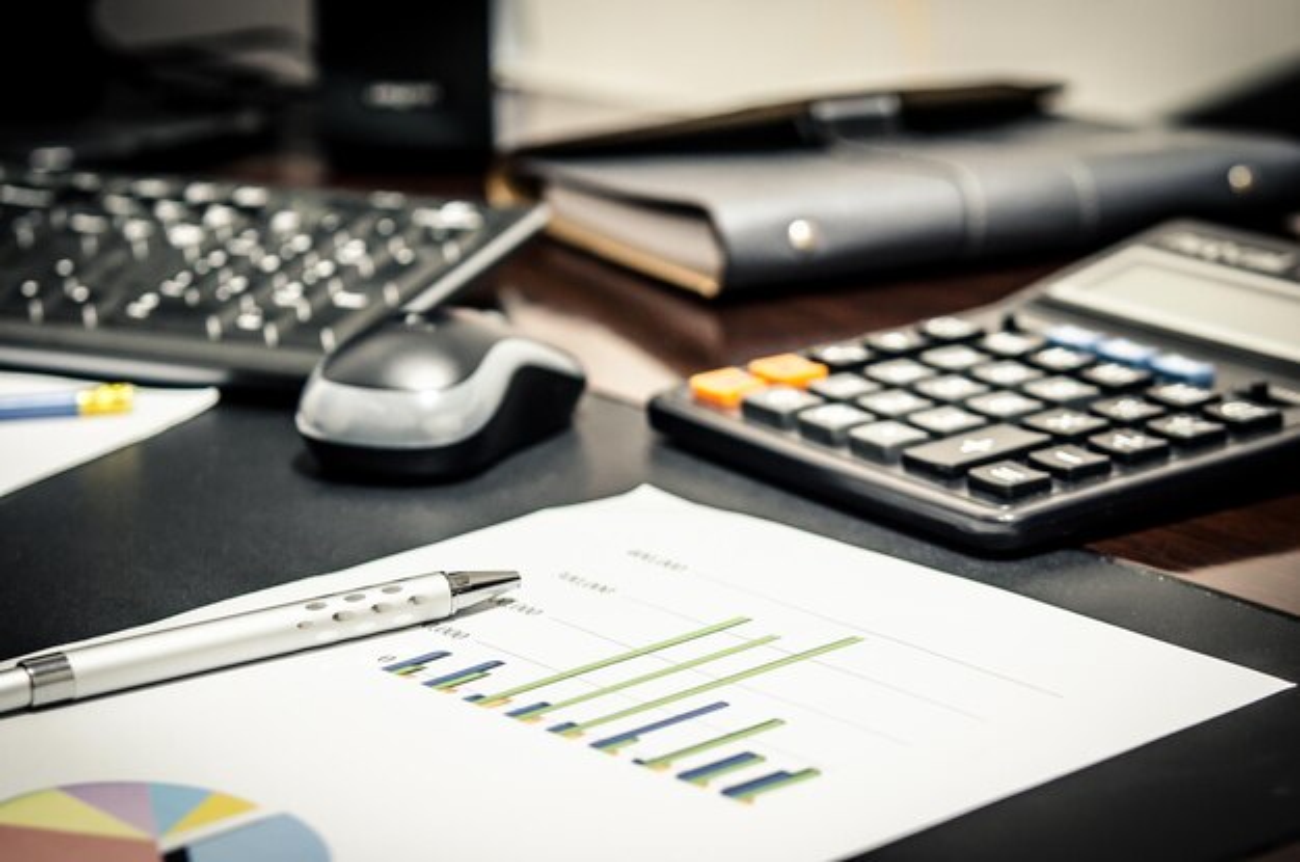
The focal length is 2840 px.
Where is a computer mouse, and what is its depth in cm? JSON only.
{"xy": [435, 397], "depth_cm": 81.6}
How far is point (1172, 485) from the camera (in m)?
0.778
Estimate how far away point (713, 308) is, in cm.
101.4
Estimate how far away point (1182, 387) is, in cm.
82.5
